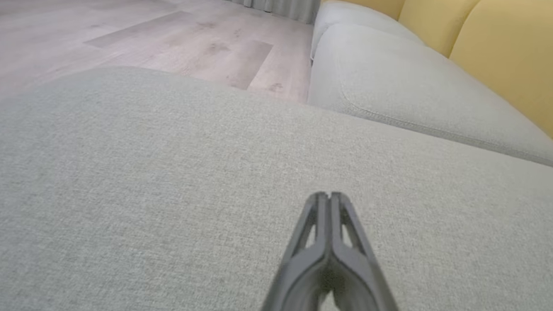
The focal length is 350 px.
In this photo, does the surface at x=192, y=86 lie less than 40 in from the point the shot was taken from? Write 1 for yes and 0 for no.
1
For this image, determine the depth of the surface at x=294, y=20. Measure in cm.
349.4 cm
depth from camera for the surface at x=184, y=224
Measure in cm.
23.0 cm
